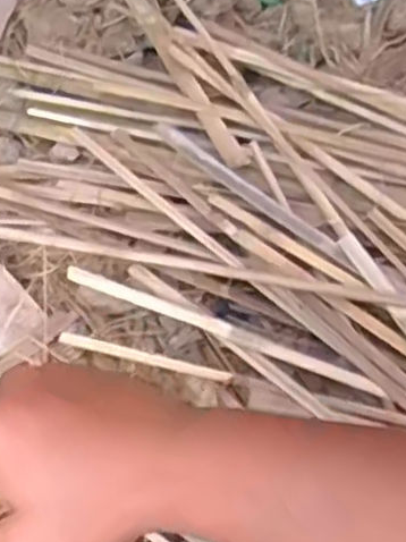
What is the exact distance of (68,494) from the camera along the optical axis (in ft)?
1.14

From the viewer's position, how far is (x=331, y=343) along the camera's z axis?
2.824 ft

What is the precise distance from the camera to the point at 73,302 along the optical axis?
2.947 feet

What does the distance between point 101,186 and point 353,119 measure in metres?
0.32

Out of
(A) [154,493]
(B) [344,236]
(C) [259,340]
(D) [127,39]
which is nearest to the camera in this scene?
(A) [154,493]

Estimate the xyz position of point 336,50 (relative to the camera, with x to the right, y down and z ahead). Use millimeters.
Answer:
(176, -293, 1110)

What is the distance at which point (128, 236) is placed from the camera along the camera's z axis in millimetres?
930

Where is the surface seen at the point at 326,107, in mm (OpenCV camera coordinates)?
(152, -202, 1032)

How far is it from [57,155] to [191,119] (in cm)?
16.6

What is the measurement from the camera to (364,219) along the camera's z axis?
0.92m

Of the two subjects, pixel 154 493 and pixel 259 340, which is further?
pixel 259 340

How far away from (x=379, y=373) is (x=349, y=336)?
0.165 ft

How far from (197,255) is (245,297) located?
0.233 feet

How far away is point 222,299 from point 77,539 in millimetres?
573

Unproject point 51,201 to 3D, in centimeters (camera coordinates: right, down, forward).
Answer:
(-17.5, -8.1, 94.6)

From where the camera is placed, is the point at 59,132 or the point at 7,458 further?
the point at 59,132

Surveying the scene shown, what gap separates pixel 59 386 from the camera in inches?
14.27

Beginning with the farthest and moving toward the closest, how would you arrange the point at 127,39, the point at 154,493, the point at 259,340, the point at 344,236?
the point at 127,39 → the point at 344,236 → the point at 259,340 → the point at 154,493

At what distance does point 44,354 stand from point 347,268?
331 mm

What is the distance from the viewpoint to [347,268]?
872 mm

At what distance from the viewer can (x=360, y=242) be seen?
2.945 ft

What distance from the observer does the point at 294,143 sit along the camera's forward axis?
96.1 cm

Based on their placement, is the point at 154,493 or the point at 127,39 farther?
the point at 127,39
